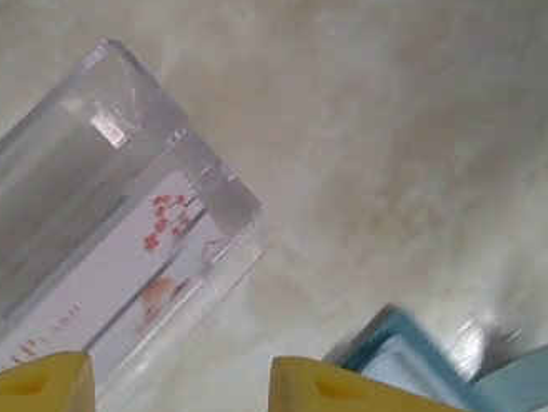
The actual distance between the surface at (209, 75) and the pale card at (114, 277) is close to 4 inches.
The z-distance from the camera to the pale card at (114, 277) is 8 inches.
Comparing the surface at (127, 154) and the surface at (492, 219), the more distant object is the surface at (492, 219).
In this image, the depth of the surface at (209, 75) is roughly 10 inches.
